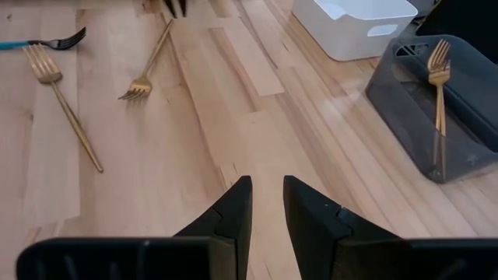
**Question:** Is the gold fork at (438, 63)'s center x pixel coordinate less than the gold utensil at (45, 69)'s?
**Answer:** no

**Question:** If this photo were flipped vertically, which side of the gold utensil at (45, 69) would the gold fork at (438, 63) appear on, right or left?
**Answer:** right

